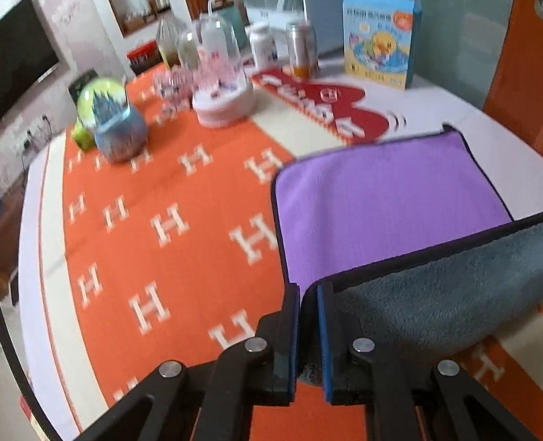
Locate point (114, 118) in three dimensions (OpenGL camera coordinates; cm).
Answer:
(-27.5, 17.2, -39.4)

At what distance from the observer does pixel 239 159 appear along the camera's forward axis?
1.243 ft

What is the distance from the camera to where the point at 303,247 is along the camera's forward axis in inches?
10.88

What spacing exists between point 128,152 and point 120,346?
0.319 meters

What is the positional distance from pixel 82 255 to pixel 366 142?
1.483ft

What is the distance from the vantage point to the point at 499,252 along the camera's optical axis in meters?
0.117

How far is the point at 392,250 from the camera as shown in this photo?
0.851 ft

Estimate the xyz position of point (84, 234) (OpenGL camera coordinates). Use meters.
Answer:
(-0.305, -0.022, -0.370)

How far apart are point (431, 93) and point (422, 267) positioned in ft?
1.427

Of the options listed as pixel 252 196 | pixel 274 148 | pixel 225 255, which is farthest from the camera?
pixel 274 148

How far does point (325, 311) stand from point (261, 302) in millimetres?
181

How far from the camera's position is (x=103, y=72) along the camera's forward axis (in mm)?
1453

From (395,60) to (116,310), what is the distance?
0.562 m

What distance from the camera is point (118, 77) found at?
5.035 feet

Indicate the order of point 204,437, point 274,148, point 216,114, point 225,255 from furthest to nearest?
point 216,114
point 274,148
point 225,255
point 204,437

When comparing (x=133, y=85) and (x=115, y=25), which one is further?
(x=115, y=25)

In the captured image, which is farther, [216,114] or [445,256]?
[216,114]

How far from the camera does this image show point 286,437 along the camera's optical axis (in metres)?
0.188

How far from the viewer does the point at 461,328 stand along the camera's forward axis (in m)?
0.121

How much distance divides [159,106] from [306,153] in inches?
14.56

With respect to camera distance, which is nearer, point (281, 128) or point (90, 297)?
point (90, 297)

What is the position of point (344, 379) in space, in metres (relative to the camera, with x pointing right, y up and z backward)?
(0.019, -0.043, -0.064)

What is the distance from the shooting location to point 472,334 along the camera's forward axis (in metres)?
0.124
